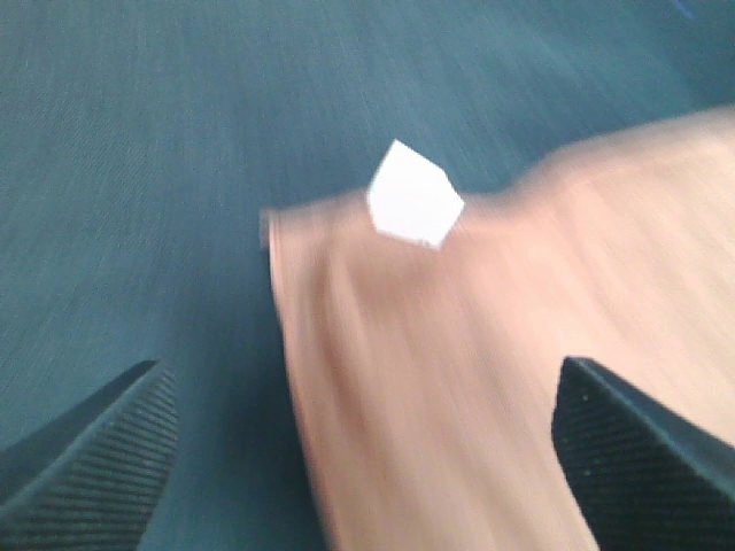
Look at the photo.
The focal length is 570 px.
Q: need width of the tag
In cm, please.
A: ~4.4 cm
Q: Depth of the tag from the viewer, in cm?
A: ~26.8 cm
